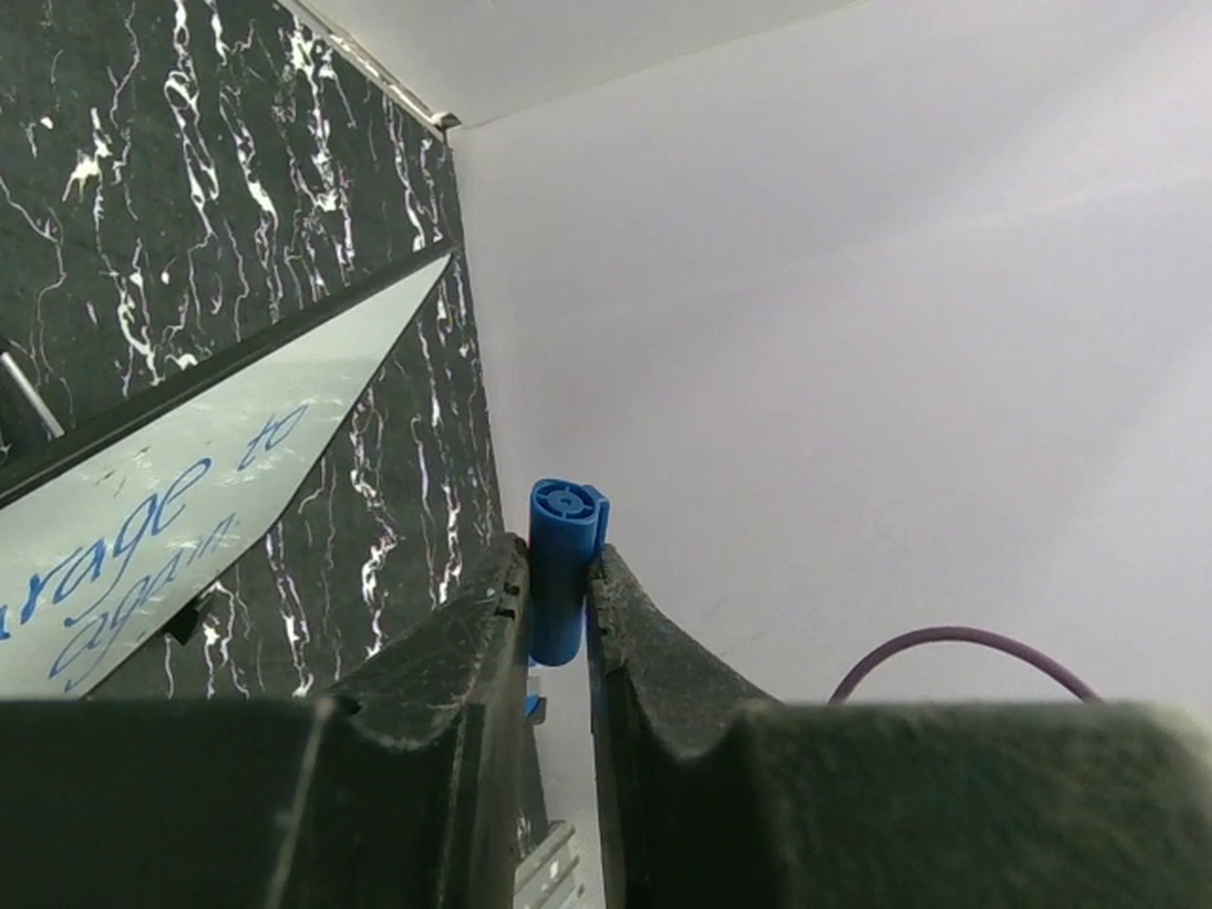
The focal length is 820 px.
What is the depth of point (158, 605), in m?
0.34
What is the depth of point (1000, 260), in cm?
71.5
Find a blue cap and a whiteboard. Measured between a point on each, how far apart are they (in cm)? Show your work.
Blue cap: pixel (569, 510), depth ≈ 14.1 cm
Whiteboard: pixel (12, 616), depth ≈ 19.7 cm
Difference across the image ≈ 13.9 cm
Depth difference = 19.7 − 14.1 = 5.6 cm
Straight-line distance = √(difference across the image² + depth difference²) = √(13.9² + 5.6²) = 15.0 cm
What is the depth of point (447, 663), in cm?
8.6
